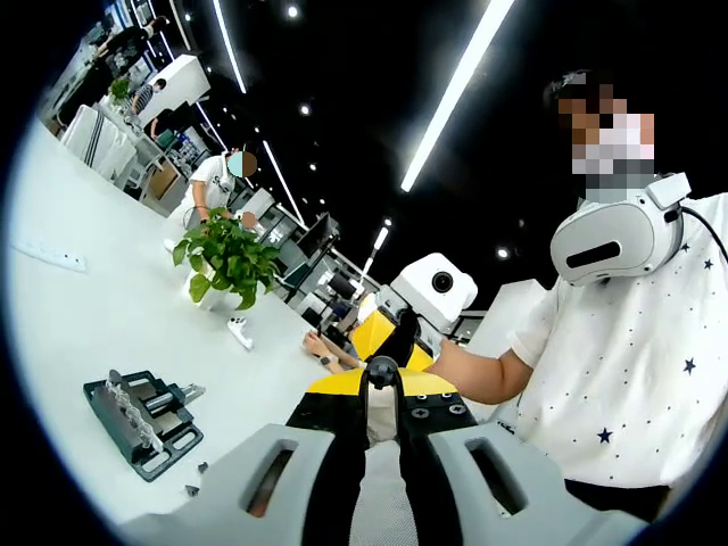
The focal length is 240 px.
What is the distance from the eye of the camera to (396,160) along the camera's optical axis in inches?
115.93

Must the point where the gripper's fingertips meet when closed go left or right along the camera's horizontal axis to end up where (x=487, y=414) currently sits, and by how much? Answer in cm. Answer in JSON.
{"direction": "right", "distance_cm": 89.3}

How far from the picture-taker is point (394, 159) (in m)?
2.938

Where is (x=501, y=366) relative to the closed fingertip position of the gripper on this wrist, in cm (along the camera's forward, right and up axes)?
(24.0, 21.7, -11.8)

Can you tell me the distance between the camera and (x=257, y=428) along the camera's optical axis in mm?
339

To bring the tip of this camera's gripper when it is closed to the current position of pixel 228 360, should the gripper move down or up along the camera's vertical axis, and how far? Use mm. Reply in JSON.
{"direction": "down", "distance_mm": 172}

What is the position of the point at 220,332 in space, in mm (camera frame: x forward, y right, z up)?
(564, -447, -189)

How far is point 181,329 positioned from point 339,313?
162.17 inches

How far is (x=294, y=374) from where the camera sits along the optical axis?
71.1 cm

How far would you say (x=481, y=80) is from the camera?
1.473 m

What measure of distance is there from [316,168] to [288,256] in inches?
85.81

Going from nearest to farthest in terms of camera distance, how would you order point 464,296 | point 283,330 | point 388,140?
point 464,296 < point 283,330 < point 388,140

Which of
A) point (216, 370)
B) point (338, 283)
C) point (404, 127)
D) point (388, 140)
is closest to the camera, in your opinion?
point (216, 370)

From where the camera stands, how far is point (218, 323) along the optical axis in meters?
0.603

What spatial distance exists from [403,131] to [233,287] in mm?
2563

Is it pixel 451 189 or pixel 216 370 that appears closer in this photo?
pixel 216 370

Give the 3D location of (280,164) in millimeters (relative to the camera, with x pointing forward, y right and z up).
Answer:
(4746, -2149, 2310)

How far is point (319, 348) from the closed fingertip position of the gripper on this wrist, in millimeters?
1012

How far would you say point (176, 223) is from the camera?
101.7 cm

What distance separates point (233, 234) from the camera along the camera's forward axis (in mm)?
608

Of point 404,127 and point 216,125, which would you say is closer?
point 404,127

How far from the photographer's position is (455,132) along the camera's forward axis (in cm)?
212.1

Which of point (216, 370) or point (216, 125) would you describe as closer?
point (216, 370)

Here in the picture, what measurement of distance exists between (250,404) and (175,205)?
4.694m

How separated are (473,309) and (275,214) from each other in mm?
5029

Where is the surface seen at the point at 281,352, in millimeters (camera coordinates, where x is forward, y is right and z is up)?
(816, -356, -321)

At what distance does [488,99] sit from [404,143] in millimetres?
1221
